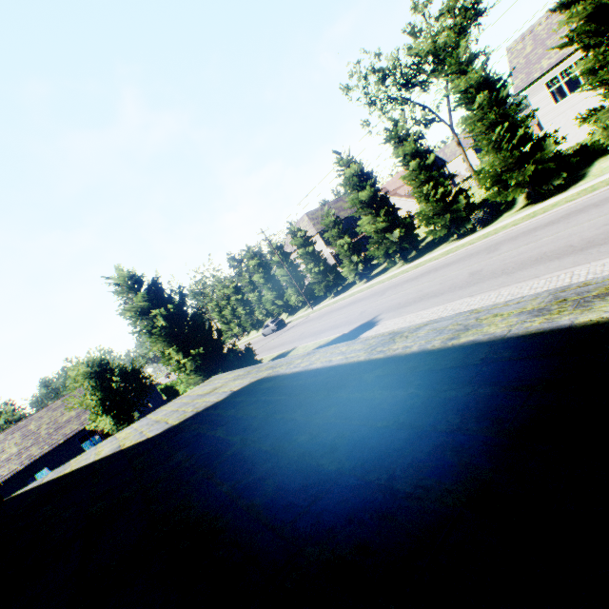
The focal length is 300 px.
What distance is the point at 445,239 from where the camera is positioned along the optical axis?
2808 centimetres

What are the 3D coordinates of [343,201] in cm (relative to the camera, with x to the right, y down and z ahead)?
(692, -1853, 5466)

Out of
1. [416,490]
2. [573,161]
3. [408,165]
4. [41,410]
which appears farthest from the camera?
[41,410]

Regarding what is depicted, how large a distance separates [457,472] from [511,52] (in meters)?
39.6

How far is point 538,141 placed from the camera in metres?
19.5

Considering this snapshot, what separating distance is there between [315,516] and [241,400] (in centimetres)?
333

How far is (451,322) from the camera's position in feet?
11.3

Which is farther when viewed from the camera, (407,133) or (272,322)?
(272,322)

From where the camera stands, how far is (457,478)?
1068 millimetres

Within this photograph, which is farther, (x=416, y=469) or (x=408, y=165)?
(x=408, y=165)

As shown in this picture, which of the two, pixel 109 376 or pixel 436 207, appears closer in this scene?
pixel 109 376

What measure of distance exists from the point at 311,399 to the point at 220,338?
1586 centimetres

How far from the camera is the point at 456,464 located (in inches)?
44.8

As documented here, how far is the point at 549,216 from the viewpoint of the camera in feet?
52.5

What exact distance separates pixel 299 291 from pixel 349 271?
10.0 metres

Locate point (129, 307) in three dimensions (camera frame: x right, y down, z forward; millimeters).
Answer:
(-9193, 175, 16031)

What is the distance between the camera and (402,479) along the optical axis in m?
1.19

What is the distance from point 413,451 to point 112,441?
668 centimetres

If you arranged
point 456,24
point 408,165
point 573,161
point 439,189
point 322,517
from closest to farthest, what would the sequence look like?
point 322,517
point 573,161
point 439,189
point 408,165
point 456,24

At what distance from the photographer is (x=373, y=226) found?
27.7m

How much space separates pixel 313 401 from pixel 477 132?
2414 centimetres

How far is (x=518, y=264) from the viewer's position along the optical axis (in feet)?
41.0

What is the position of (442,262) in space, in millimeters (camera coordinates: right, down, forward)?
(9463, -2894, 20812)
